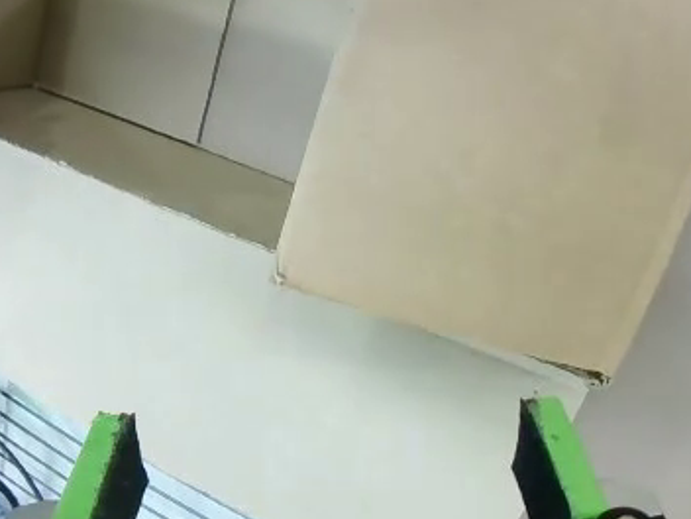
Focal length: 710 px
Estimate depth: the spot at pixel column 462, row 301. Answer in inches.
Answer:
8.8 in.
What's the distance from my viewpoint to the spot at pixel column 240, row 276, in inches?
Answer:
10.9 in.
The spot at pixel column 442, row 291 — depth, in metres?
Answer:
0.223 m.
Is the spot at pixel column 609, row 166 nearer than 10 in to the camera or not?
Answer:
Yes.
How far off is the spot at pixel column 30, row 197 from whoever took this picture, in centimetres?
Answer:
30.4 cm.
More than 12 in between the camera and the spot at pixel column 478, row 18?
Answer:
No.
